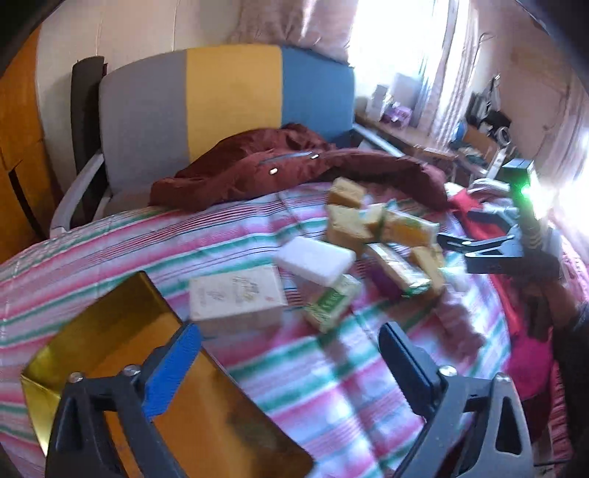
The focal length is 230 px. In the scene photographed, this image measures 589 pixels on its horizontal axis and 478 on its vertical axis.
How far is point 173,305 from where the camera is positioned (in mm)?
264

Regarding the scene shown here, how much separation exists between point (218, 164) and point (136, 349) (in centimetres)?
39.1

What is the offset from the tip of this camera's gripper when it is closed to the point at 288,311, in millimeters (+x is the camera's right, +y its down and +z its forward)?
(0, 34, 150)

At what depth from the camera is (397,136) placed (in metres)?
0.935

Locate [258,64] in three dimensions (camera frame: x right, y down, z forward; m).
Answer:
(-0.119, -0.752, 0.641)

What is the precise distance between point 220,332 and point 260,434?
0.410ft

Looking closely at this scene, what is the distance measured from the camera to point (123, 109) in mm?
541

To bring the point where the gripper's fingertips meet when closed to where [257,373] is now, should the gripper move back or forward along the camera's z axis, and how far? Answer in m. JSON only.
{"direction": "forward", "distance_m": 0.093}

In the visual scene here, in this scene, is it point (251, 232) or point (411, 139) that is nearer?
point (251, 232)

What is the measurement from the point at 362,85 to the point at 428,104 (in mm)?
556

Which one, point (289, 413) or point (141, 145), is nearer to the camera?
point (289, 413)

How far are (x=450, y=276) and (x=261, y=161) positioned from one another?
0.379 metres

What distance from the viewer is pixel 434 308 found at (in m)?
0.298

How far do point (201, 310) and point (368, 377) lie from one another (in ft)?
0.664

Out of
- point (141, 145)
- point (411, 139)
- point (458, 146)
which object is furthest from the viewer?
point (458, 146)

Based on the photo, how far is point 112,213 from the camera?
655 millimetres

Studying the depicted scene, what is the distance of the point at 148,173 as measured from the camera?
2.438 ft

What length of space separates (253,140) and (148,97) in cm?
55.6

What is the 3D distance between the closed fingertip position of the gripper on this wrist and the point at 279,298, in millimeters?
103

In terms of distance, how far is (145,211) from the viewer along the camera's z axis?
37.1cm

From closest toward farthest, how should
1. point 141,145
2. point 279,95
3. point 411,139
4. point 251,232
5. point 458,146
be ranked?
point 251,232 < point 141,145 < point 279,95 < point 411,139 < point 458,146

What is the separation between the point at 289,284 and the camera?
307 millimetres

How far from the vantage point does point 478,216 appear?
0.248 m

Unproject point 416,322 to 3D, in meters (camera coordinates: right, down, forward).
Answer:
(0.185, 0.096, 0.284)

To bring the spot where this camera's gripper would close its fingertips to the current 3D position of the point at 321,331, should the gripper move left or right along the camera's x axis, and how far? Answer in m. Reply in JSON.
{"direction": "right", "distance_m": 0.039}

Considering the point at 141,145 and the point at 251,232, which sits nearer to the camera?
the point at 251,232

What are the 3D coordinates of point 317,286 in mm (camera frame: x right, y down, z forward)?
(36, 37, 283)
